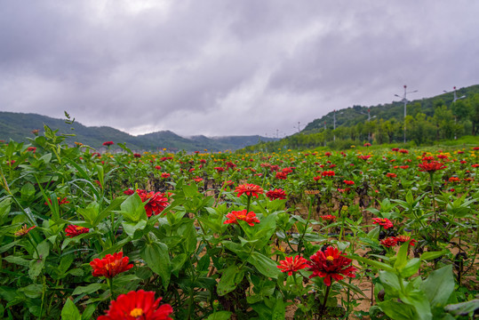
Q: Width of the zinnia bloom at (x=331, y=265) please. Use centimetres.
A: 7.8cm.
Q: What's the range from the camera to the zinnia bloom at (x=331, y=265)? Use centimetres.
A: 44.3cm.
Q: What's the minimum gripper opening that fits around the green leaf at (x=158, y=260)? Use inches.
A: 1.5in.
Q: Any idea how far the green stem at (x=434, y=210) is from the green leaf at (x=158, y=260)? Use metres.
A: 0.789m.
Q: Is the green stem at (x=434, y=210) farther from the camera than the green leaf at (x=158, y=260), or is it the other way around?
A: The green stem.
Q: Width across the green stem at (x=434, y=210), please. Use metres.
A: 0.005m.
